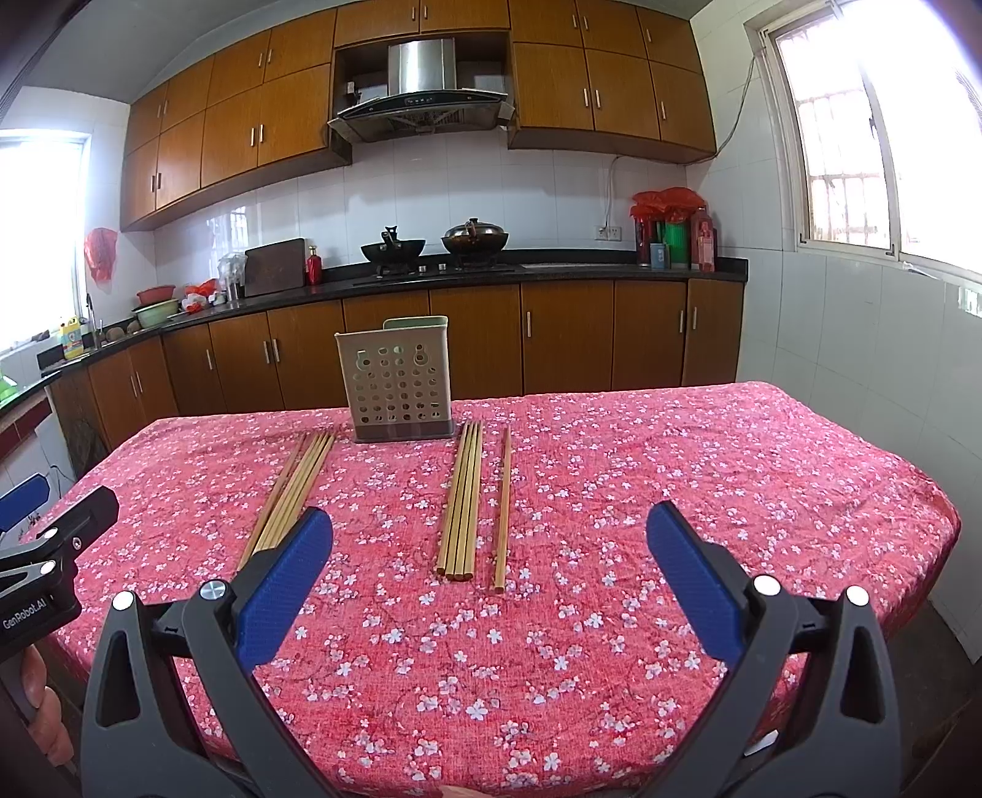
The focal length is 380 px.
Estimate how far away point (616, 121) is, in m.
1.427
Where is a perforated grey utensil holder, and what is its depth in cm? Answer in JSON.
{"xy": [397, 367], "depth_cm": 43.2}
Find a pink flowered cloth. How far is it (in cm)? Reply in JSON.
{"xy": [410, 682], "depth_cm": 17.3}
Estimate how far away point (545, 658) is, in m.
0.189
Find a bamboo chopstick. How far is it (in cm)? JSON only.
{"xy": [506, 469], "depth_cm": 39.0}
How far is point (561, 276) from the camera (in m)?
1.512
